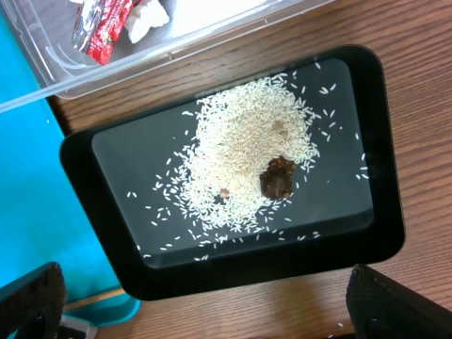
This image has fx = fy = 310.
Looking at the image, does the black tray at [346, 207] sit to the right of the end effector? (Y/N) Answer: Y.
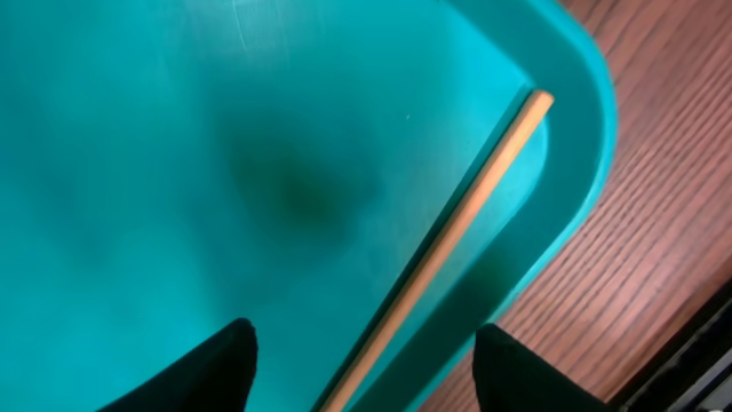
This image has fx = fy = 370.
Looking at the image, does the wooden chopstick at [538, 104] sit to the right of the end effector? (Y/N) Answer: Y.
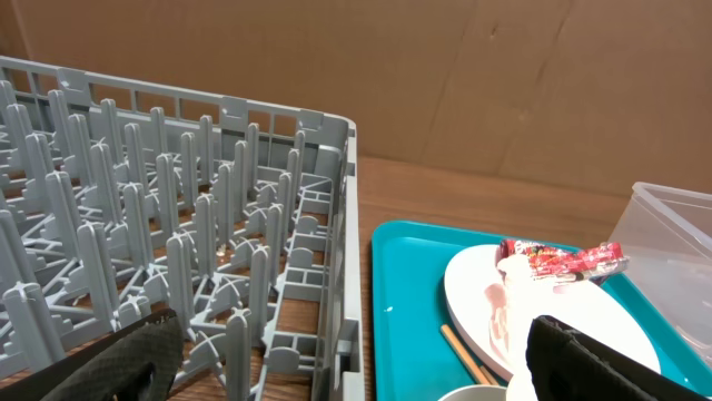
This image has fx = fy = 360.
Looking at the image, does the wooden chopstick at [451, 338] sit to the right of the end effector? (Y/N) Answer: Y.
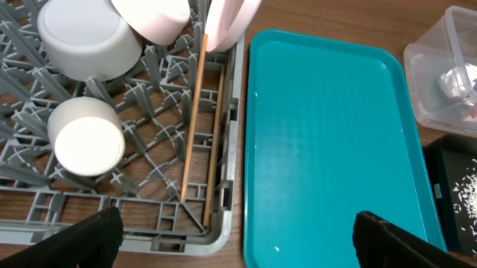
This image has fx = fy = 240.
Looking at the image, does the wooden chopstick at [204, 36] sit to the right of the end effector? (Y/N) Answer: N.
